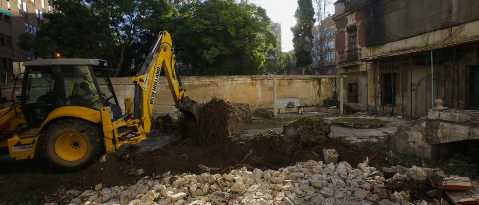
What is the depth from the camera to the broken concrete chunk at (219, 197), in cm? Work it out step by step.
Opposite edges: (209, 196), (229, 199)
Real size across the view ~ 31.9 cm
Apparent size = sqrt((229 - 209)**2 + (199 - 196)**2) = 20 px
Focal length ~ 260 px
Depth = focal length * real size / apparent size = 260 * 31.9 / 20 = 414.7 cm
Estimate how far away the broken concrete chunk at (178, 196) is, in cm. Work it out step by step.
Opposite edges: (171, 198), (186, 193)
Real size across the view ~ 25.3 cm
Apparent size = sqrt((186 - 171)**2 + (198 - 193)**2) = 16 px
Depth = focal length * real size / apparent size = 260 * 25.3 / 16 = 411.1 cm
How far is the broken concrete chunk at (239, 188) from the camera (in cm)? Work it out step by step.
Opposite edges: (230, 188), (245, 188)
Real size across the view ~ 26.1 cm
Apparent size = 245 - 230 = 15 px
Depth = focal length * real size / apparent size = 260 * 26.1 / 15 = 452.4 cm
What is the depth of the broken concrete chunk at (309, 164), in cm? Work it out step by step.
Opposite edges: (303, 167), (316, 161)
Real size across the view ~ 29.3 cm
Apparent size = sqrt((316 - 303)**2 + (167 - 161)**2) = 14 px
Depth = focal length * real size / apparent size = 260 * 29.3 / 14 = 544.1 cm
